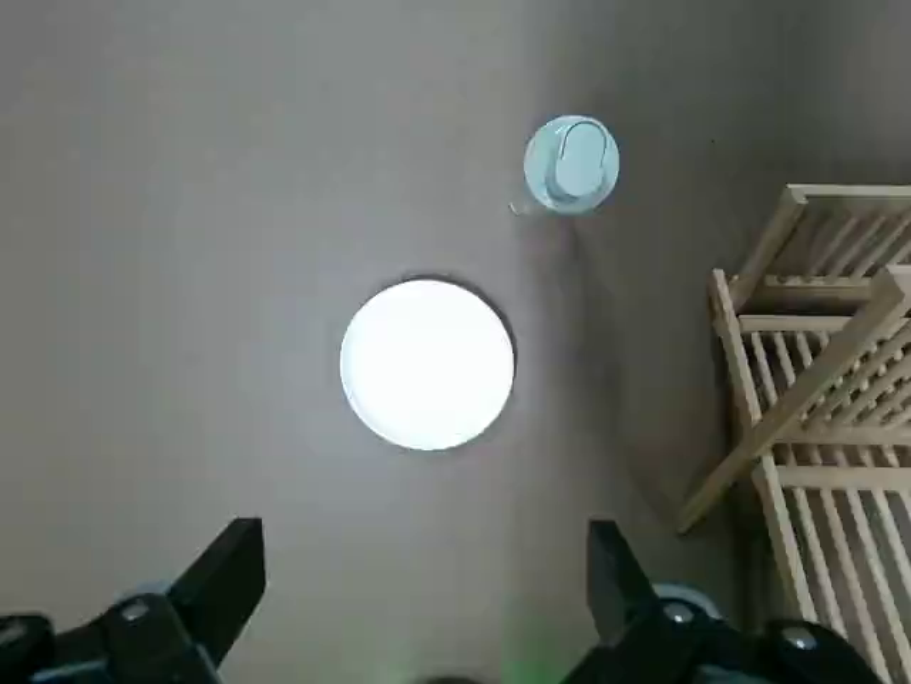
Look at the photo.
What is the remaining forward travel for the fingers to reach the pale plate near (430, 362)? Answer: 0.448 meters
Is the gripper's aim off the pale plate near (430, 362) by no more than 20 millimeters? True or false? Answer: False
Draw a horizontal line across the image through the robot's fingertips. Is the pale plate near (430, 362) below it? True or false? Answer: False
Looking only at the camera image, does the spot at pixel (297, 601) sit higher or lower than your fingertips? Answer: Lower
